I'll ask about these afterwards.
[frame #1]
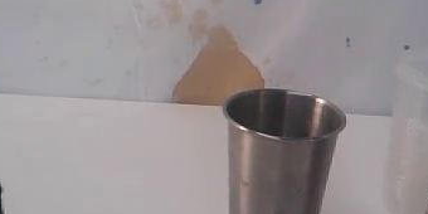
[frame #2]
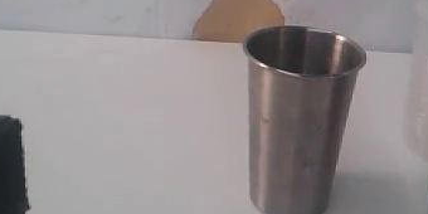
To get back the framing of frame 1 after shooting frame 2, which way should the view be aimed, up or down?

Up

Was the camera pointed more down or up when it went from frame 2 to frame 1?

Up

